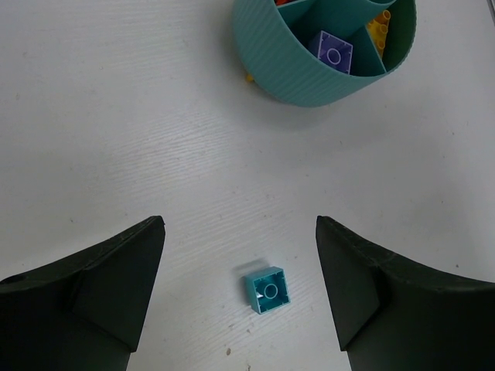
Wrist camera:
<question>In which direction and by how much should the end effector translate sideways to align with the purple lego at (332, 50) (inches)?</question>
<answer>Right by 3 in.</answer>
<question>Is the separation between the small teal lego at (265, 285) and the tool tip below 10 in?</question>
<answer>Yes.</answer>
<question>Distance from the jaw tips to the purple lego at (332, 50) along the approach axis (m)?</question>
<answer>0.15 m.</answer>
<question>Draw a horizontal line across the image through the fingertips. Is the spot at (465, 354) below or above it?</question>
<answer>Below.</answer>
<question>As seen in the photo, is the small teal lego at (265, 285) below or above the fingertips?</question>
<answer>Below.</answer>
